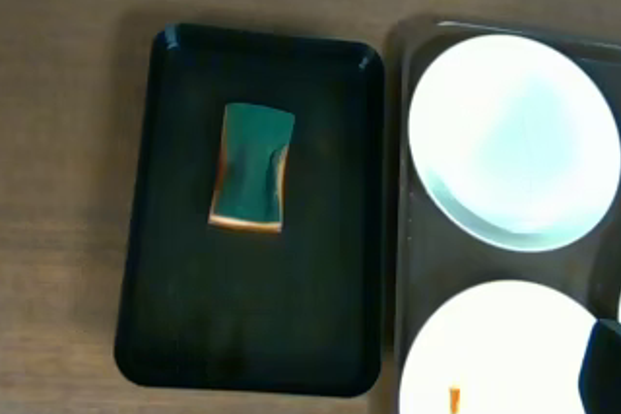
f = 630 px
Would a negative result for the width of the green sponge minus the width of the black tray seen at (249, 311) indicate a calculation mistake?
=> no
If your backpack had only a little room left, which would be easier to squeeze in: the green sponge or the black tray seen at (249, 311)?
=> the green sponge
